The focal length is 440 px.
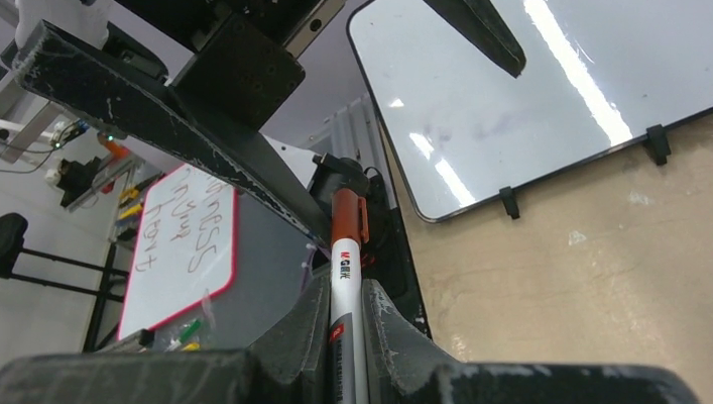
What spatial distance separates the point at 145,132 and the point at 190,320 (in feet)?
2.17

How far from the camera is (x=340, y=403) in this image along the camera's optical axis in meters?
0.10

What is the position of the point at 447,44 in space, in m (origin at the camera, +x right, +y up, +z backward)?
(0.106, 0.183, -0.516)

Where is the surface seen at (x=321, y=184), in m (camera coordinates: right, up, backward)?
(-0.039, 0.019, -0.487)

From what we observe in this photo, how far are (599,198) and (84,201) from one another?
1584 mm

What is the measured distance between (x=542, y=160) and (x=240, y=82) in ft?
1.23

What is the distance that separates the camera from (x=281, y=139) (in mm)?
823

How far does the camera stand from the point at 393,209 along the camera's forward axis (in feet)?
1.99

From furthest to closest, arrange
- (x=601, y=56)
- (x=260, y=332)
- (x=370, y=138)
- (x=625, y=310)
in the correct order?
(x=370, y=138), (x=260, y=332), (x=601, y=56), (x=625, y=310)

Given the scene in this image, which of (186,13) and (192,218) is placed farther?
(192,218)

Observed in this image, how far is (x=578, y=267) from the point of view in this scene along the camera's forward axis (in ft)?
1.41

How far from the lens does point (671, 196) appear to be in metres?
0.41

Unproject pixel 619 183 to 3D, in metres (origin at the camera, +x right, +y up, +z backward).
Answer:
(0.271, 0.019, -0.450)

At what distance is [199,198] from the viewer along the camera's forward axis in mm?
924

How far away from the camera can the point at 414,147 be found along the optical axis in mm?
537

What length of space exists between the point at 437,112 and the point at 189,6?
0.39m

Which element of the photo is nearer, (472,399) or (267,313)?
(472,399)

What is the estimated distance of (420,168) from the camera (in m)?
0.53

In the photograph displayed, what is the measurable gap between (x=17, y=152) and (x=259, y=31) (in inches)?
43.44

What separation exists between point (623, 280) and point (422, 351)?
15.75 inches

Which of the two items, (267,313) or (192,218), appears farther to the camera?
(192,218)

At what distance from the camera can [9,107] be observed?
0.92 metres

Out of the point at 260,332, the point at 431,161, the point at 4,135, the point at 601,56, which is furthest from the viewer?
the point at 4,135
